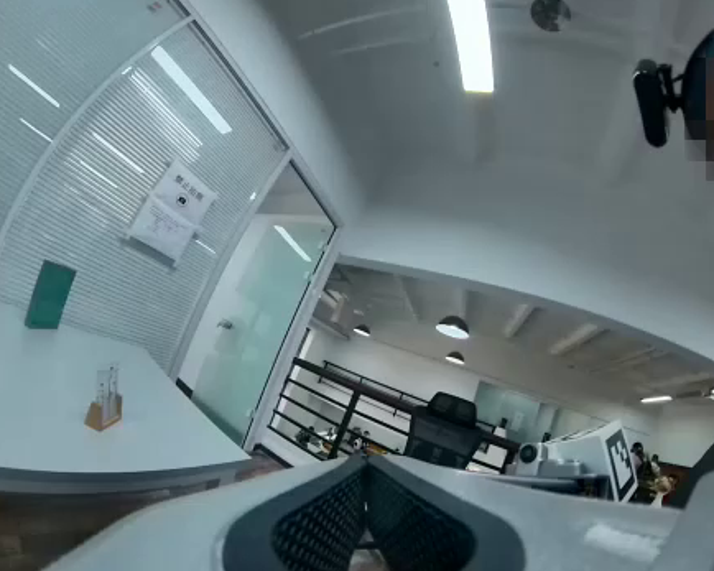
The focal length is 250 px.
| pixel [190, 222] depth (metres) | 1.32 |
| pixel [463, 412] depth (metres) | 1.47 |
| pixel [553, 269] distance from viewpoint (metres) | 1.77 |
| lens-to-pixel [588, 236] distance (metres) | 1.80 |
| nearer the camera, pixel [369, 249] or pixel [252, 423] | pixel [252, 423] |
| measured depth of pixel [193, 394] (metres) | 2.36 |
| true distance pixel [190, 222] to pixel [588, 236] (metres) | 3.11 |
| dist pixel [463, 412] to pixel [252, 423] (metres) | 1.85 |
